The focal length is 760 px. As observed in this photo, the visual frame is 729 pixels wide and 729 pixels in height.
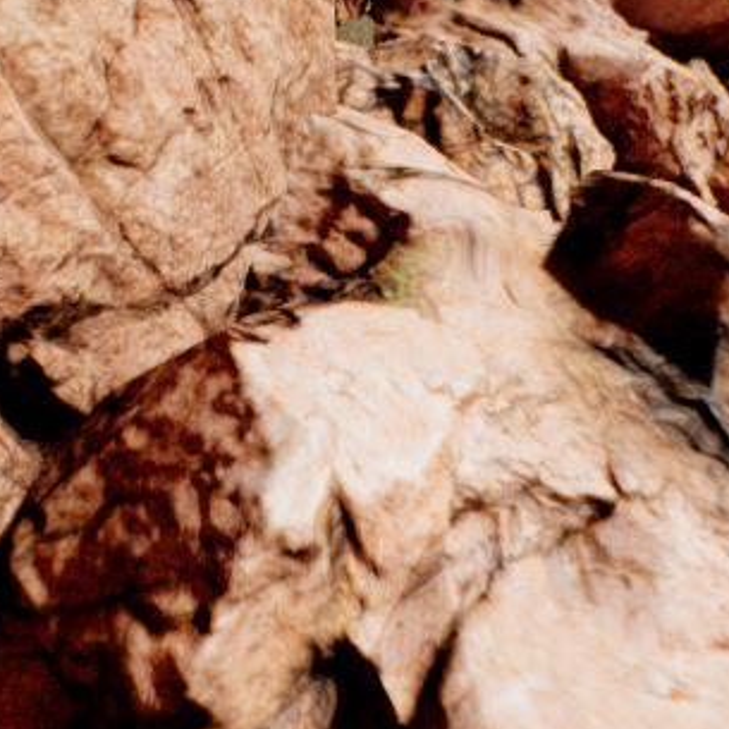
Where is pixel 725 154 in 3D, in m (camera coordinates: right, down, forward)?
(6.49, -3.90, 13.75)

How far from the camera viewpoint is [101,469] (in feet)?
20.3

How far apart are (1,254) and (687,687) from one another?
6180 mm

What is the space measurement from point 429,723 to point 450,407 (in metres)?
2.77

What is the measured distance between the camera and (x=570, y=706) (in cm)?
544

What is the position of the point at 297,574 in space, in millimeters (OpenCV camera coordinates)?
(-480, 1384, 5505)

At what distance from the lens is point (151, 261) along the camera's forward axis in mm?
7306

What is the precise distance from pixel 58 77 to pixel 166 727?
16.5ft

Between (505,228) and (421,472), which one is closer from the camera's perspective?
(421,472)

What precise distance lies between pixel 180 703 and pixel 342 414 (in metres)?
2.19

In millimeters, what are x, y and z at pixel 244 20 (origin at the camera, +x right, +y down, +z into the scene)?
(-1293, -3715, 7681)

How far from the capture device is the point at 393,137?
9613 mm

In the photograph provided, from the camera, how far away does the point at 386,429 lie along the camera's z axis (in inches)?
252

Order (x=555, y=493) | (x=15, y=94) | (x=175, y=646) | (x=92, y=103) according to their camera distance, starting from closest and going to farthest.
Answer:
(x=175, y=646) < (x=15, y=94) < (x=92, y=103) < (x=555, y=493)

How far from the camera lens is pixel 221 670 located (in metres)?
5.21

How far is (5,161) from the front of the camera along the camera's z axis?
5.89 meters

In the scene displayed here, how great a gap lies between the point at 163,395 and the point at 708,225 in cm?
704

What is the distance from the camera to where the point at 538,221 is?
10.4 meters

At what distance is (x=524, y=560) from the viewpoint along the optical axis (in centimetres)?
666

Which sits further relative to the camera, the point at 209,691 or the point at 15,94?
the point at 15,94

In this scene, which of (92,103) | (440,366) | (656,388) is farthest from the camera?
(656,388)

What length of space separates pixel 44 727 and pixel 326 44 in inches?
288

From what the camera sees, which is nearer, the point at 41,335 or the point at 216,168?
the point at 41,335
